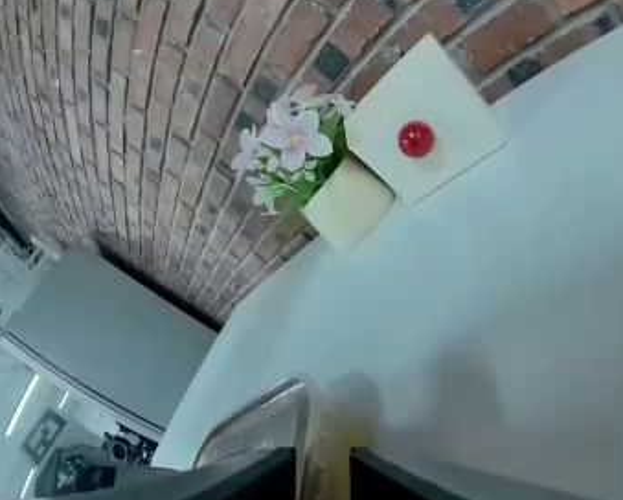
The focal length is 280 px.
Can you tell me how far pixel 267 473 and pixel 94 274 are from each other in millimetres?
1356

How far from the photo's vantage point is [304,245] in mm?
650

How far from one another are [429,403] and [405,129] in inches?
7.99

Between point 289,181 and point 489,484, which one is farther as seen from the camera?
point 289,181

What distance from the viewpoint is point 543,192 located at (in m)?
0.143

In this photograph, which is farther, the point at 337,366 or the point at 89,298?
the point at 89,298

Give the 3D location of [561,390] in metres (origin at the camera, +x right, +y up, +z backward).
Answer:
(0.092, -0.046, -0.071)

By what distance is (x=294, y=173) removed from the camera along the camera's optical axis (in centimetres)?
29.5

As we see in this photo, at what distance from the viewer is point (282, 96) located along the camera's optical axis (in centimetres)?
41.7

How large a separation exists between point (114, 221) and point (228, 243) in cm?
54.5

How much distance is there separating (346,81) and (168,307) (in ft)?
3.788

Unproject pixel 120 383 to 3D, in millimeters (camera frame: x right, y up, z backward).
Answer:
(-784, -498, -900)

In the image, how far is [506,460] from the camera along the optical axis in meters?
0.067

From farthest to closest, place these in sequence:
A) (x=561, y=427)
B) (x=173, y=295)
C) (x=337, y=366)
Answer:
(x=173, y=295) > (x=337, y=366) > (x=561, y=427)

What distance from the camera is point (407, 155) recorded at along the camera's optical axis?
22.4 centimetres

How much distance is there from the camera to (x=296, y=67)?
376mm

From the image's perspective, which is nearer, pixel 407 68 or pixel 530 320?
pixel 530 320

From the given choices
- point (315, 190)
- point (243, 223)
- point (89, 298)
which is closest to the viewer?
point (315, 190)

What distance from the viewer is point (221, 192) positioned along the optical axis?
2.043 feet

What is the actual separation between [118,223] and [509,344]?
118.0 centimetres

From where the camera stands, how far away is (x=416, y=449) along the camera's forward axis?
0.326 ft

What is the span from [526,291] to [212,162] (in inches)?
23.03

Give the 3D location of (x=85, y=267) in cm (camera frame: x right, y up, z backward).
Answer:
(-99.8, -3.0, -104.4)
